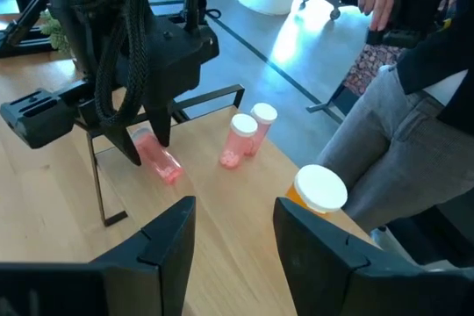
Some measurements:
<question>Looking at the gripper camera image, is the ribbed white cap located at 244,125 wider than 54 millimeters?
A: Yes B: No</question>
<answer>B: No</answer>
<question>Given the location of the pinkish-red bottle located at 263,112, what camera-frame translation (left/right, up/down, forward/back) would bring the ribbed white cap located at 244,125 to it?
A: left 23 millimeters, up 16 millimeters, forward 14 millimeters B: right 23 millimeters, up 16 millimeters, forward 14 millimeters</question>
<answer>B: right 23 millimeters, up 16 millimeters, forward 14 millimeters</answer>
